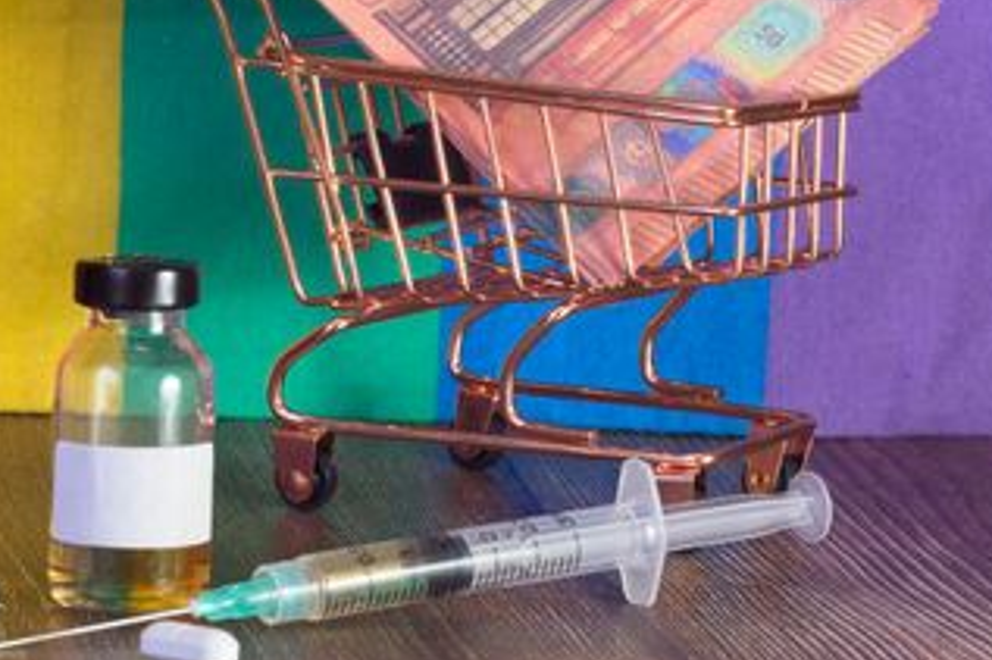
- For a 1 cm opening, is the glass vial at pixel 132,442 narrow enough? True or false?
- False.
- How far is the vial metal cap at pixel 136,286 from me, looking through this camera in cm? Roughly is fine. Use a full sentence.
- The range from the camera to the vial metal cap at pixel 136,286 is 60 cm.
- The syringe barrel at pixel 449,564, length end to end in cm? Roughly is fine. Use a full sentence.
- The physical length of the syringe barrel at pixel 449,564 comes to roughly 6 cm.
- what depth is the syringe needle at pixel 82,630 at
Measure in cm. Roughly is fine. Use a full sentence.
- The z-distance from the camera to the syringe needle at pixel 82,630 is 58 cm.
